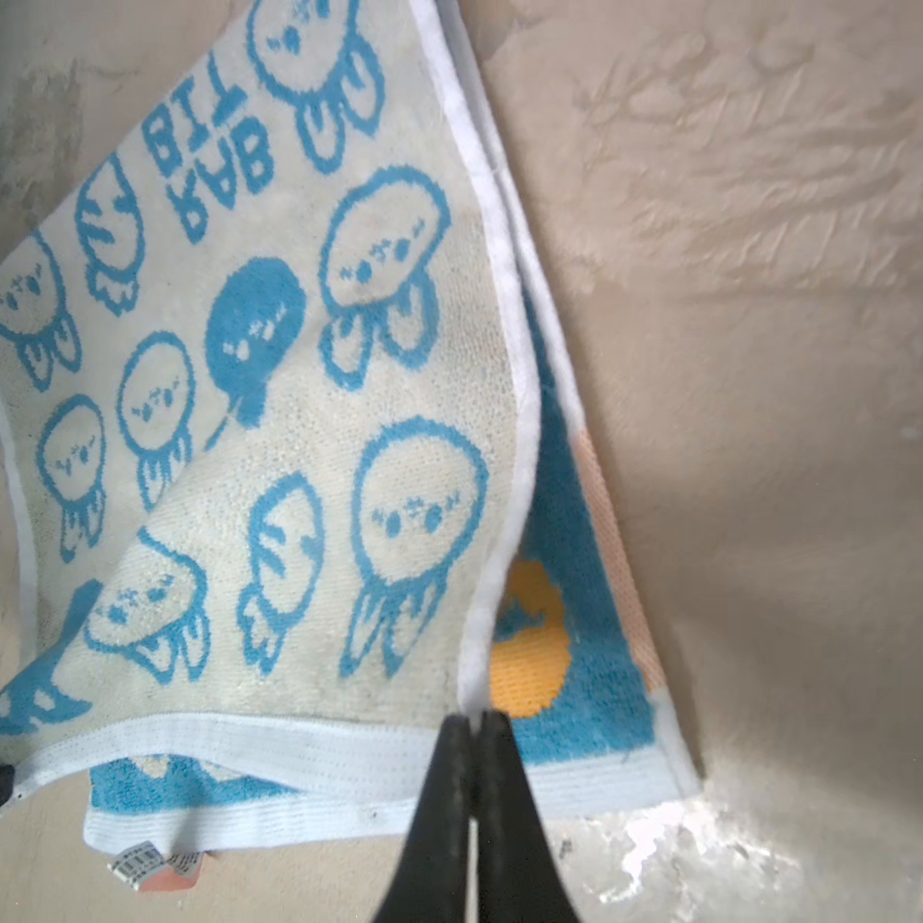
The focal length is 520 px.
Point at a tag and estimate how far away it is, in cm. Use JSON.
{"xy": [144, 863], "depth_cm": 19.3}
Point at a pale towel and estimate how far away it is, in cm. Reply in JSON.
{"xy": [263, 448], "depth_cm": 17.5}
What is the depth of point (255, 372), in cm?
18.1
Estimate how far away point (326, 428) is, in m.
0.163
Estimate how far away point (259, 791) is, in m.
0.182
